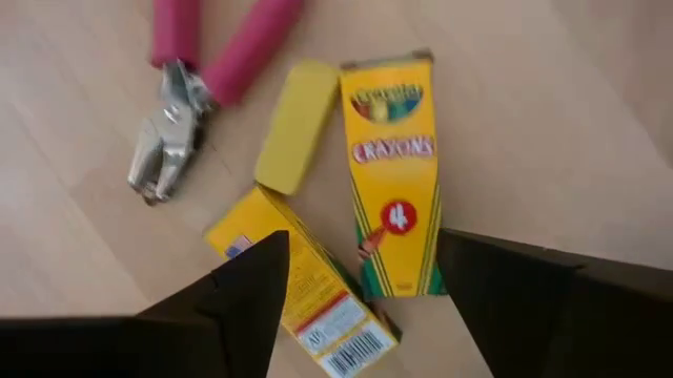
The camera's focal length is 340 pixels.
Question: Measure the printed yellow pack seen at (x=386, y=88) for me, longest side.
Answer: 9.8 centimeters.

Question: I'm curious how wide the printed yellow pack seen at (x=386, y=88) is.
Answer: 3.4 centimeters.

